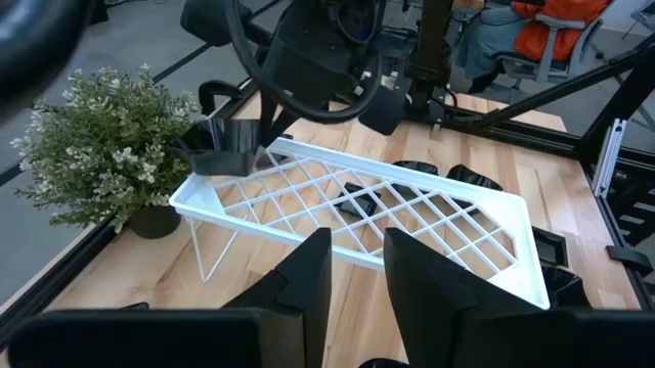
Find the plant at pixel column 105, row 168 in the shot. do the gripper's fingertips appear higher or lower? lower
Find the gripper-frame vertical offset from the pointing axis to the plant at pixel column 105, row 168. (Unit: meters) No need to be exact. 0.04 m down
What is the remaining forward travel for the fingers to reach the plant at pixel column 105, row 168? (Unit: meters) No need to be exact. 0.22 m
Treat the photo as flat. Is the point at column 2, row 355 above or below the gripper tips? below
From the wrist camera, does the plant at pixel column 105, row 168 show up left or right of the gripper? left
